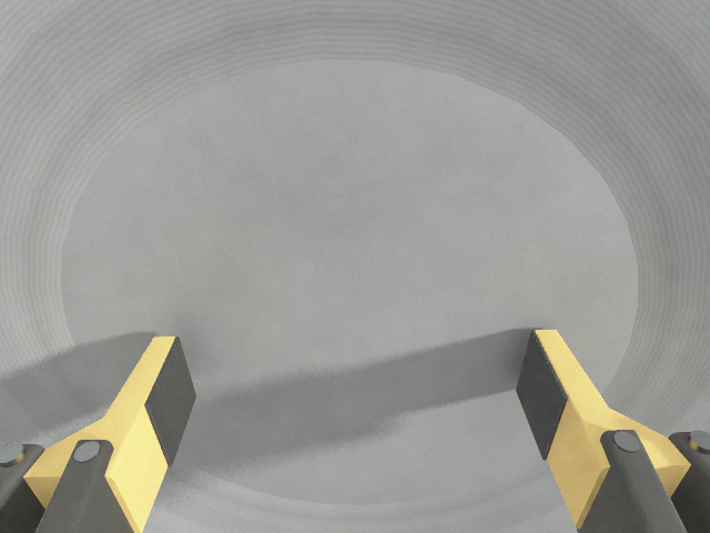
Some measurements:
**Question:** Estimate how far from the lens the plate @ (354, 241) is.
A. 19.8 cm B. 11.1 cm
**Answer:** B

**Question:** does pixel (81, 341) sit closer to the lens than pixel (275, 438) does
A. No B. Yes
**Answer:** B

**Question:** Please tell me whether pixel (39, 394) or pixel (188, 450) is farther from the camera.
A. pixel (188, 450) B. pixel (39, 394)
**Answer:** A

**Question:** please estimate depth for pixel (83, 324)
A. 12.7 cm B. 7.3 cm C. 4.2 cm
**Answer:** A

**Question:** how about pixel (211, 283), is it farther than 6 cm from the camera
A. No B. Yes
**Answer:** B

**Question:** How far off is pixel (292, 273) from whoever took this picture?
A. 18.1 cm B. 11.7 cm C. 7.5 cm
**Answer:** B

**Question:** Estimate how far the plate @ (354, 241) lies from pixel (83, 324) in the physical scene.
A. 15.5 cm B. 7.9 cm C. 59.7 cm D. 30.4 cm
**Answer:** B

